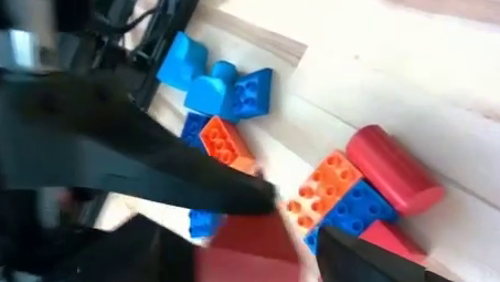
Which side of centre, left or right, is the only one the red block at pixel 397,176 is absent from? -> Left.
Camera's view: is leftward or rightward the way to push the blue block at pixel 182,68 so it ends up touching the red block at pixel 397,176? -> Rightward.
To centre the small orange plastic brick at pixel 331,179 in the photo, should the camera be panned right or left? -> Right.
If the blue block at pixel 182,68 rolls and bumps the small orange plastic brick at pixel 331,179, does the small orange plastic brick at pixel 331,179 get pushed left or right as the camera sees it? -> Right.
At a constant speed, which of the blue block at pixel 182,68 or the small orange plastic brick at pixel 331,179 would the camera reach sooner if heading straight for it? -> The small orange plastic brick.
